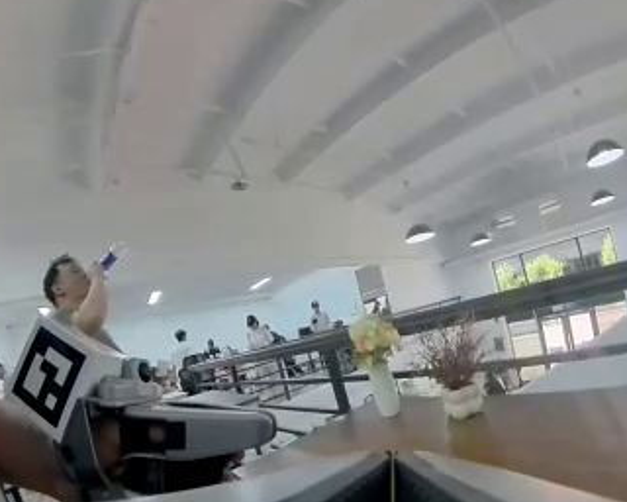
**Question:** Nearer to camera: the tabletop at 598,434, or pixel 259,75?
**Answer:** tabletop at 598,434

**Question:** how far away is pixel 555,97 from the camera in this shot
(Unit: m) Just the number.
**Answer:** 3.40

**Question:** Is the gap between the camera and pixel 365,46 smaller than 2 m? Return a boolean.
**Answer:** False

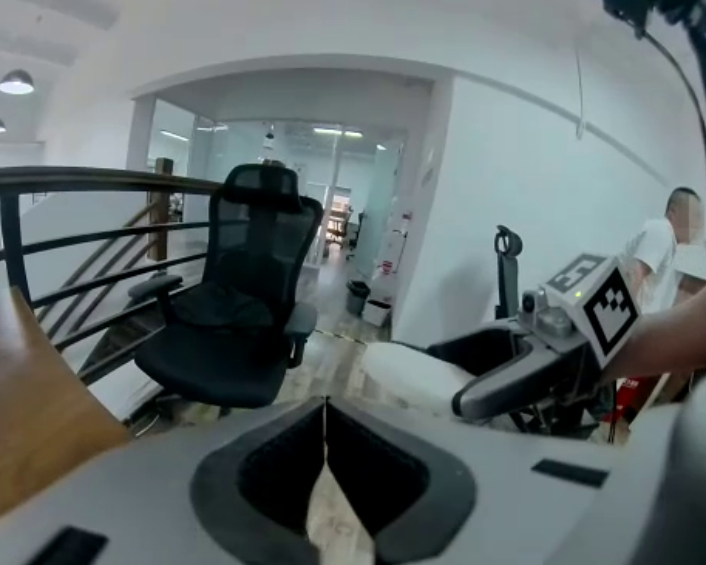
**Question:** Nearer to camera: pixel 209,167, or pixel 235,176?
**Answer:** pixel 235,176

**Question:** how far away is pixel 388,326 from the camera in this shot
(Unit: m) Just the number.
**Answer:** 2.26

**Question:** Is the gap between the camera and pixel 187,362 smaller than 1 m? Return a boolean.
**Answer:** True

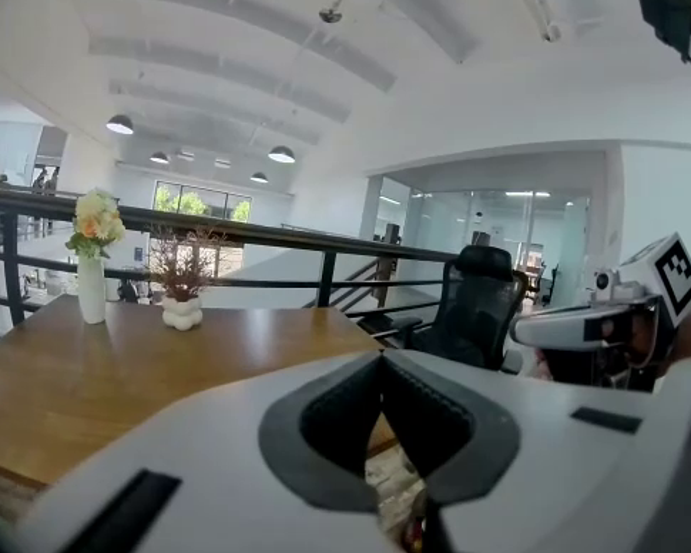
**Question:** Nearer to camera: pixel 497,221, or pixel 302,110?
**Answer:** pixel 497,221

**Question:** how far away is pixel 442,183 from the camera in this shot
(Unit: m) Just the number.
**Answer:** 3.78

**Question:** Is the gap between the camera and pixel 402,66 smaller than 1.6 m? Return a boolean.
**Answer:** False

